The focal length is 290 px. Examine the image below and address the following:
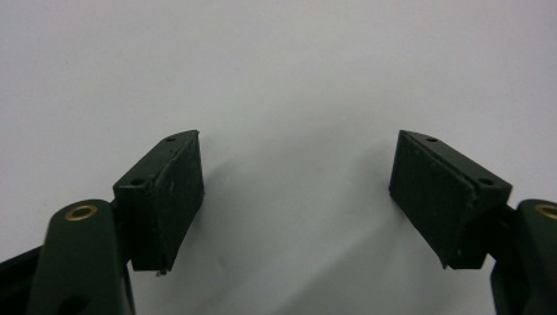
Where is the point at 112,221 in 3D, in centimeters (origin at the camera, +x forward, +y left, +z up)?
(6.1, 3.6, -1.4)

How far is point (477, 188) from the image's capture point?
61 millimetres

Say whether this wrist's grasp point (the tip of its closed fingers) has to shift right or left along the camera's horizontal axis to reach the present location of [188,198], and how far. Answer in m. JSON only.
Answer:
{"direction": "left", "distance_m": 0.031}

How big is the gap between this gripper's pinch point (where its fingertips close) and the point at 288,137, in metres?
0.01

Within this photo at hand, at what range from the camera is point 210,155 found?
0.12m

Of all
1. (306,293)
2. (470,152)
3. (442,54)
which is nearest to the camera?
(306,293)

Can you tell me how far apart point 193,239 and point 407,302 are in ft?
0.25

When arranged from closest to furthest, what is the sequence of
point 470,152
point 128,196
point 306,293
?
point 128,196 < point 306,293 < point 470,152

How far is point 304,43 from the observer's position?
137 millimetres

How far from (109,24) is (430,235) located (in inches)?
6.51

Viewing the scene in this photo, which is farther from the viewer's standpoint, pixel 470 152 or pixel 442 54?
pixel 442 54

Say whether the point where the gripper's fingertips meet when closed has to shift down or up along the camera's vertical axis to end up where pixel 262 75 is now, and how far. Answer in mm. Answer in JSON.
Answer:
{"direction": "up", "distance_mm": 33}

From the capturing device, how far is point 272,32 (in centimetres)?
14.0

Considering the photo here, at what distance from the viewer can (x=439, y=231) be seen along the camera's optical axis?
7.1 cm

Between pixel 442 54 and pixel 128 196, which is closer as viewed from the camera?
pixel 128 196

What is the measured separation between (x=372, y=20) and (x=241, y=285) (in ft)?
0.45

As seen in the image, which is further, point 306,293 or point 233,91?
point 233,91

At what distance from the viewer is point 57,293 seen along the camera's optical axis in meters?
0.05

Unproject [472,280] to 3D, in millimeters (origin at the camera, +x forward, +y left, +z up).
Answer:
(95, -65, -41)

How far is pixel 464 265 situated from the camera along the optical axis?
68 mm

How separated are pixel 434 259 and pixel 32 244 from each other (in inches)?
5.60

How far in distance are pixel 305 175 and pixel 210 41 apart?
81 mm

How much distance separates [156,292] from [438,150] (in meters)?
0.10

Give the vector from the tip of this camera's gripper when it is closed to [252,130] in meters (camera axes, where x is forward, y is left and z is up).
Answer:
(0.011, 0.015, 0.007)

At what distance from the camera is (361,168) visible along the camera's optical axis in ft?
0.37

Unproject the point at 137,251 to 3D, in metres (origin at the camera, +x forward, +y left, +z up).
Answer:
(0.068, 0.034, -0.022)

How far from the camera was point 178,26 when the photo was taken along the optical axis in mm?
140
